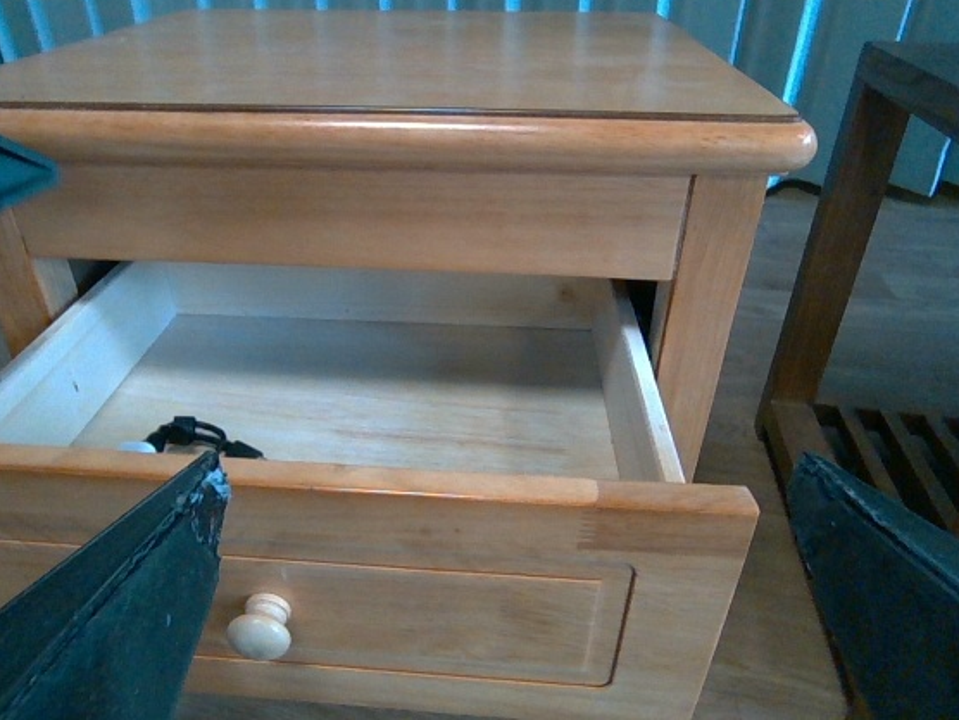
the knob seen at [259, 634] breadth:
2 centimetres
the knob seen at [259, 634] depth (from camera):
27 centimetres
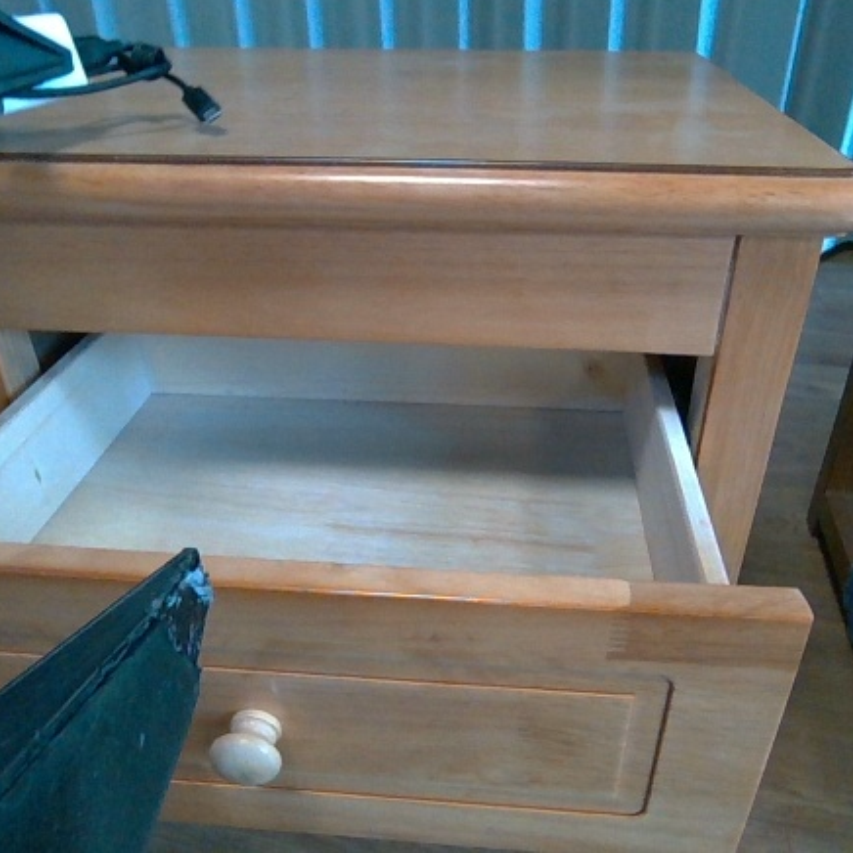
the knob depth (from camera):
27 centimetres
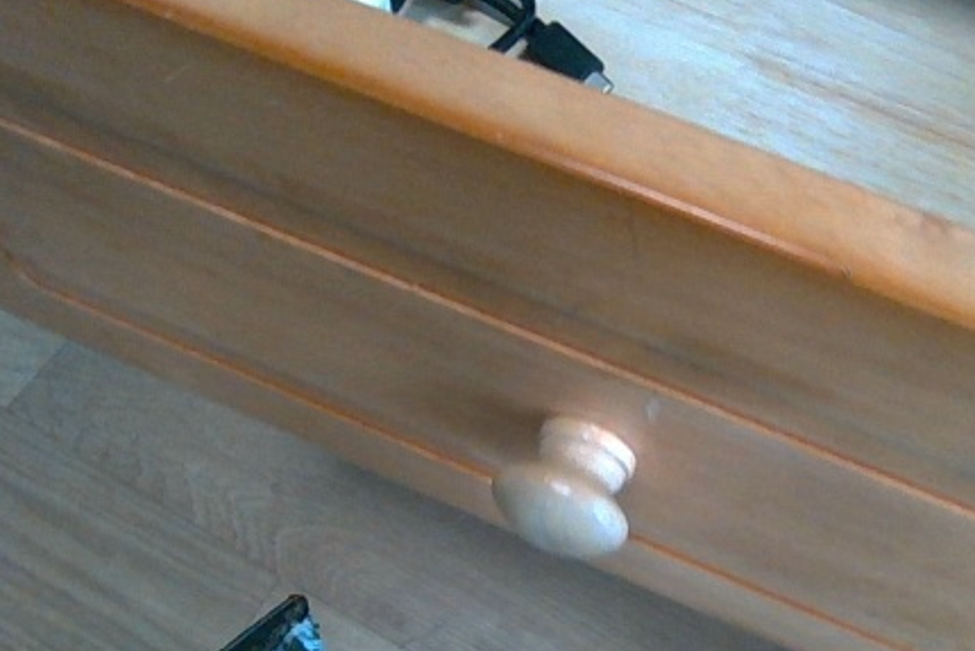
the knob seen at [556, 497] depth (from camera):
15 centimetres
